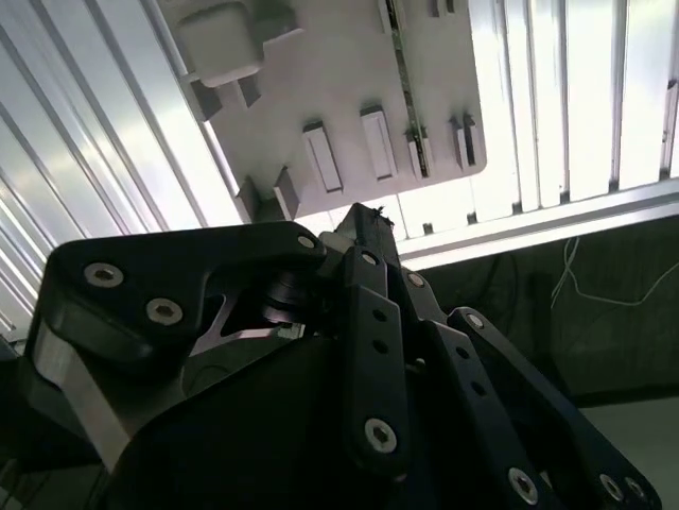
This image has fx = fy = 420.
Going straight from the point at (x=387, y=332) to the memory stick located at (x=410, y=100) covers 11 in.
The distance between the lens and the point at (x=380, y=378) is 3 in.
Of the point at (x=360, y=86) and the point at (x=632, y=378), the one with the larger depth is the point at (x=632, y=378).
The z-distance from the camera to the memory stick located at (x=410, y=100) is 13 in.
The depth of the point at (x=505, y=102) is 13 in.
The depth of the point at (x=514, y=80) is 12 in.
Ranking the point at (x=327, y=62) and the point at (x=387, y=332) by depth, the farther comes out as the point at (x=327, y=62).
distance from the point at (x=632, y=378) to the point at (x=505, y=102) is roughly 68 in
